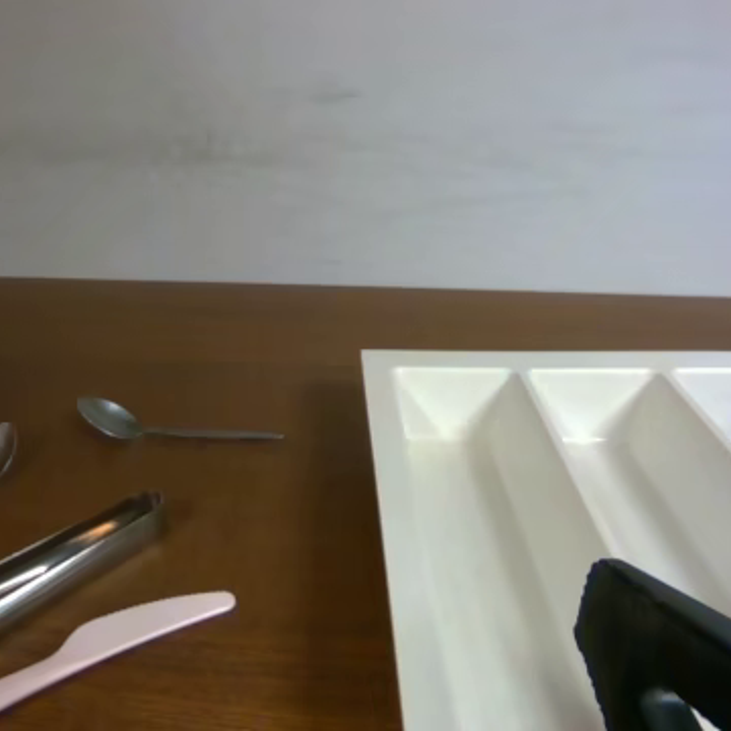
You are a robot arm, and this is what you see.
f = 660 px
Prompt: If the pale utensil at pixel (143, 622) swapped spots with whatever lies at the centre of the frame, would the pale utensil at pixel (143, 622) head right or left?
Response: right

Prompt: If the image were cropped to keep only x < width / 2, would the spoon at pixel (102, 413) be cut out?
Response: no

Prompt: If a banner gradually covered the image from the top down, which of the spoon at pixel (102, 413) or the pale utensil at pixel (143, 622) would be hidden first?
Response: the spoon

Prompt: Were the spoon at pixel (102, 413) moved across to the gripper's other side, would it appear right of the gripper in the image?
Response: yes

